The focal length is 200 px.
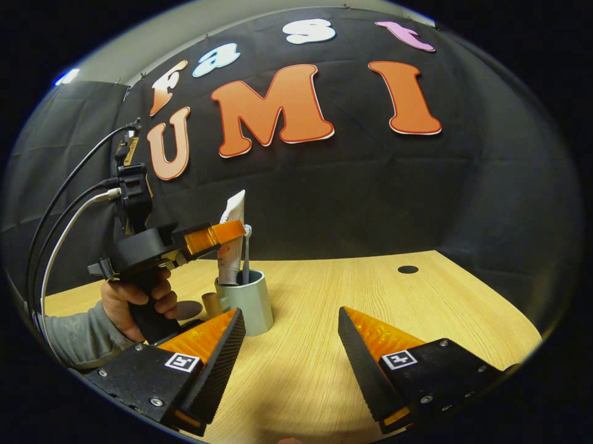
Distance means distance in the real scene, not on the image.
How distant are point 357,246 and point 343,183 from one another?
21.3 cm

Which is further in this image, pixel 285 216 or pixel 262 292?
pixel 285 216

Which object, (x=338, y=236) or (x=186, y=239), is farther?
(x=338, y=236)

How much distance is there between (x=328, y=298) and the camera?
0.359m

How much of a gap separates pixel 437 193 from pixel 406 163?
0.131 m

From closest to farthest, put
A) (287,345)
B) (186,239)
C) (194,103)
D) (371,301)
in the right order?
(186,239)
(287,345)
(371,301)
(194,103)

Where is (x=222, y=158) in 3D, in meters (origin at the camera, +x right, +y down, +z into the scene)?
(-0.232, -0.231, 0.577)

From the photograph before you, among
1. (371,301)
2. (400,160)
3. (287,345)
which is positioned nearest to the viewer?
(287,345)

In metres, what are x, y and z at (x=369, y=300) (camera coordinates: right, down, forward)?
(0.136, 0.161, 0.325)

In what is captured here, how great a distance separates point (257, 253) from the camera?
67.3 cm

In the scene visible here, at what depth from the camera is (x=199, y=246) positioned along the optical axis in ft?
0.588

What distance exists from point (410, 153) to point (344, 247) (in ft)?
1.181

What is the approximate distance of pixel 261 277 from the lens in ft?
0.923

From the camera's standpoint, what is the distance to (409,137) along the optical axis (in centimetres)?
41.1

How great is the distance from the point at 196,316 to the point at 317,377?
0.848 feet

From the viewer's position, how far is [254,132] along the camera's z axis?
0.519 meters

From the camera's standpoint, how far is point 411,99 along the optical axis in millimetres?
361

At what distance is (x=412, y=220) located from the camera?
1.618ft

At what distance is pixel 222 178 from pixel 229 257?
439mm

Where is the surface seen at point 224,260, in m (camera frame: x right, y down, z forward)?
(-0.096, 0.058, 0.250)

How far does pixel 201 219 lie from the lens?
68.7cm

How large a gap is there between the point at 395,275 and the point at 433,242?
211mm

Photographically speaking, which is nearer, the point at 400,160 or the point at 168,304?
the point at 168,304
